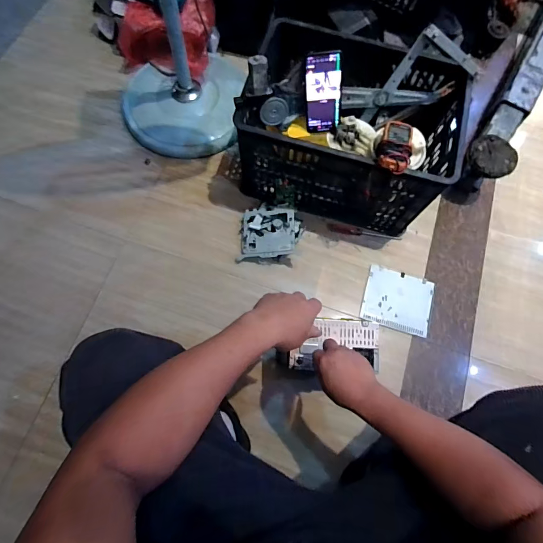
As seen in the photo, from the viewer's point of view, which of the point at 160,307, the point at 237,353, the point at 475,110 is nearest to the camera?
the point at 237,353

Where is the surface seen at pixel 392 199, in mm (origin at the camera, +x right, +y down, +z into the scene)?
(297, -175, 852)

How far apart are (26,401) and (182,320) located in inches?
14.64

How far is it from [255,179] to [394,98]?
1.294ft

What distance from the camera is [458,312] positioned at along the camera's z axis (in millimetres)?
927

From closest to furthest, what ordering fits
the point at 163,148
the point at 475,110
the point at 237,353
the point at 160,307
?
the point at 237,353 → the point at 160,307 → the point at 163,148 → the point at 475,110

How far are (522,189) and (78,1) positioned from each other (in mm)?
1734

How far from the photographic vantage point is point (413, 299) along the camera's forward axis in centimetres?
93.3

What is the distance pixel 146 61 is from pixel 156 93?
0.15 meters

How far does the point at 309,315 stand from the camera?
486 mm

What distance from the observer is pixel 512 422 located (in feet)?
1.48

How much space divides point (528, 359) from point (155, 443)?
97.8 cm

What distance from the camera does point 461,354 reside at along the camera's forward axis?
896 mm

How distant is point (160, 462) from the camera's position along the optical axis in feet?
1.13

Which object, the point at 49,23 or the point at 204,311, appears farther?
the point at 49,23

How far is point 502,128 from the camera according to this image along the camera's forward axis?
1.03m

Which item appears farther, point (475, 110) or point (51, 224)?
point (475, 110)

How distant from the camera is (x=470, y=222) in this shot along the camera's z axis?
3.379 feet

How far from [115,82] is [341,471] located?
5.127ft

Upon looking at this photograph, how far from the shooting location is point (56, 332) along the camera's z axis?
0.85 m

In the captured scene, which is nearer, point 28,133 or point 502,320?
point 502,320

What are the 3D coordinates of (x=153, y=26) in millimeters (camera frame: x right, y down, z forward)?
(-363, -752, 1071)

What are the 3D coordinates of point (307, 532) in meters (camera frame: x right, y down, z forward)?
(0.046, 0.328, 0.438)
